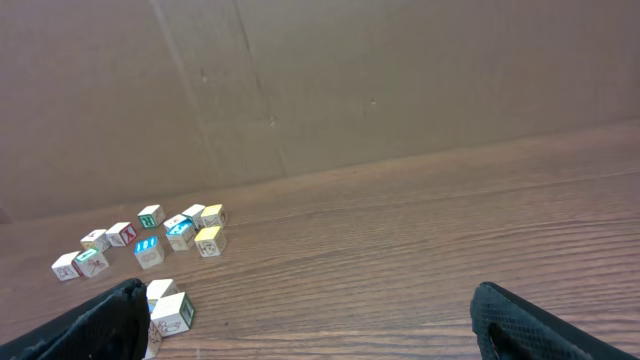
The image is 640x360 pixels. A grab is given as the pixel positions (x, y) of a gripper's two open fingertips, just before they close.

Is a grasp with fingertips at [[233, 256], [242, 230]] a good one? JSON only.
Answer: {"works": false, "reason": "misses"}

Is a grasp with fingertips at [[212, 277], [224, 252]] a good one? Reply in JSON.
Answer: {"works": false, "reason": "finger_hits_object"}

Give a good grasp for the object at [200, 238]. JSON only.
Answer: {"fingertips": [[191, 250], [237, 242]]}

